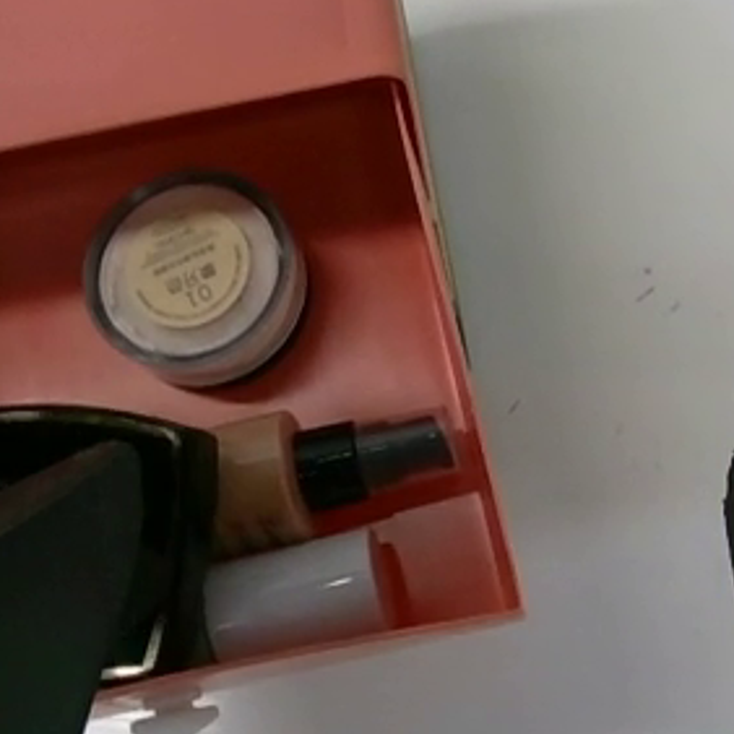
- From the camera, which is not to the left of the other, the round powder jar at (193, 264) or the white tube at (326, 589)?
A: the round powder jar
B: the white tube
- B
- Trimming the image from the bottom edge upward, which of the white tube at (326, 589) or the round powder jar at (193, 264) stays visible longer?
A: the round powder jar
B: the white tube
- A
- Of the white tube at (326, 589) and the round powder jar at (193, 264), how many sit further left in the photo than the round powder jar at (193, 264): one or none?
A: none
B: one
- A
